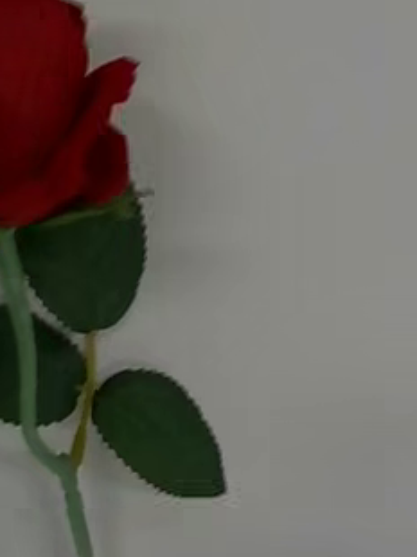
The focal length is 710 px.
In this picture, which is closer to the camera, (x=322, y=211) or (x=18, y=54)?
(x=18, y=54)

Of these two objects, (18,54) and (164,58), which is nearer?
(18,54)

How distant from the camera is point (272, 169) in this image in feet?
0.712

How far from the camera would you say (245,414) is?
236 millimetres

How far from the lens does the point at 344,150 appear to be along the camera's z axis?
21.9 cm

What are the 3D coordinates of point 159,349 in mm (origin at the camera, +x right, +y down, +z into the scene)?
(-16, 23, 226)

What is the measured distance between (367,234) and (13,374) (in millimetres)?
118

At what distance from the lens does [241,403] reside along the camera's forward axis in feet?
0.772

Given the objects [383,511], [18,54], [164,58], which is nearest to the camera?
[18,54]

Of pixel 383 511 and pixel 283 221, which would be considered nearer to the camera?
pixel 283 221

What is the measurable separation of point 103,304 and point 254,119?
71 millimetres

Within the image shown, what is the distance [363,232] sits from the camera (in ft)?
0.745

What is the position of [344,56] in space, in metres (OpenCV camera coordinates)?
(0.039, -0.065, 0.212)

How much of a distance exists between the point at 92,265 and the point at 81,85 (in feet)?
0.207

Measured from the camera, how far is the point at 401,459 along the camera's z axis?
25.0 cm

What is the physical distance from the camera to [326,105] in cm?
21.5

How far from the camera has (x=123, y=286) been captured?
0.704ft

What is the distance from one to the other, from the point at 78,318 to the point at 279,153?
0.078m

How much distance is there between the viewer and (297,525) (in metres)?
0.251

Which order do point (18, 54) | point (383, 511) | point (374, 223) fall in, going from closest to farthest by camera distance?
1. point (18, 54)
2. point (374, 223)
3. point (383, 511)

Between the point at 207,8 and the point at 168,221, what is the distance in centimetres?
6.2

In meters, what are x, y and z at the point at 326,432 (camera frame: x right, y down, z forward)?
(0.039, 0.051, 0.243)

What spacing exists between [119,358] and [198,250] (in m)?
0.043
